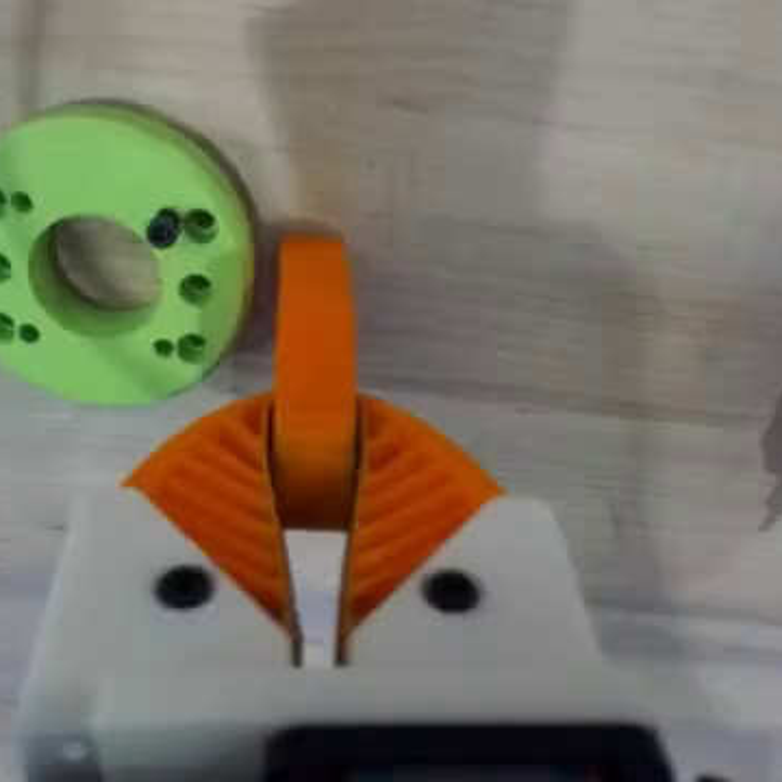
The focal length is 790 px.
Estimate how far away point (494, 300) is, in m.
0.249
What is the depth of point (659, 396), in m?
0.265
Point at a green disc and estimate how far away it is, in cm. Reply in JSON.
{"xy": [94, 161], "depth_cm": 21.0}
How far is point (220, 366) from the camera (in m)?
0.262
